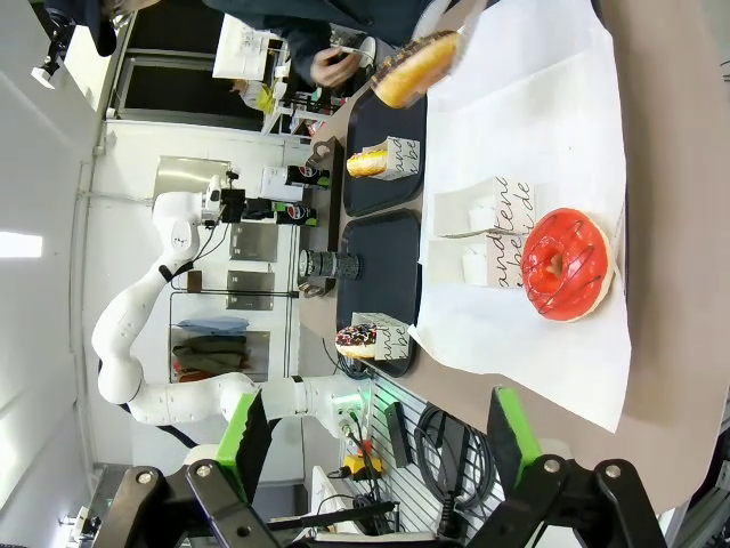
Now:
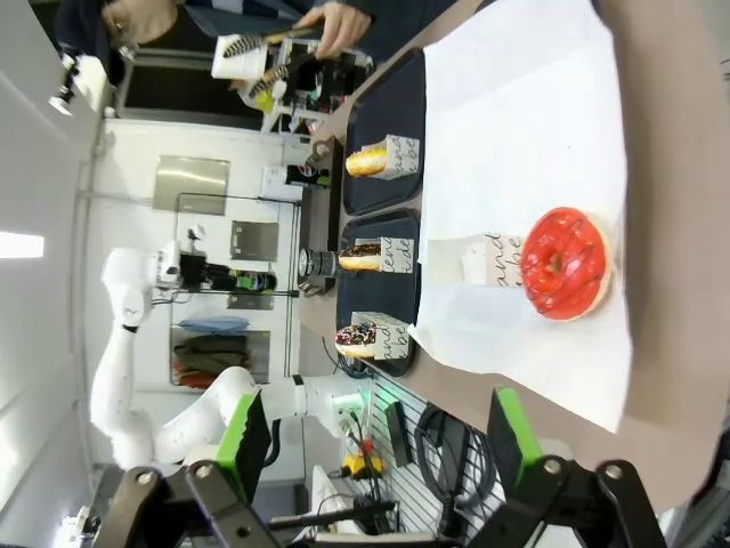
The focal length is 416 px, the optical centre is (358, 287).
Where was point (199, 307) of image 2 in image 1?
[198, 308]
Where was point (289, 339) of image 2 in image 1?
[288, 340]
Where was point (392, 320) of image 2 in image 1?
[393, 321]
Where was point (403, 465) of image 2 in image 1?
[402, 465]
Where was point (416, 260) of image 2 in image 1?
[417, 261]
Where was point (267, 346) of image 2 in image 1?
[266, 347]
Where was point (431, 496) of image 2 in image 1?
[431, 496]
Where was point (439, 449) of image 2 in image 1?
[439, 449]
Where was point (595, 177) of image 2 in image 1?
[596, 178]
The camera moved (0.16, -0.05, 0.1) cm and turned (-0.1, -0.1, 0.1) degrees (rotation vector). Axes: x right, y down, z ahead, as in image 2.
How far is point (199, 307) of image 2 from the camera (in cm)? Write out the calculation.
Same point in image 1: (198, 308)
Lens distortion: too large to triangulate
Depth by eye: about 373.7 cm
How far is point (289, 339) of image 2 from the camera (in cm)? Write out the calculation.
Same point in image 1: (288, 340)
Lens distortion: small
Corrected for the turn = (288, 340) rotated by (0.1, 0.1, -0.1) degrees = (289, 339)
Parallax in x = 289 - 289 = 0 px, too small to triangulate
Depth by eye: about 407.8 cm
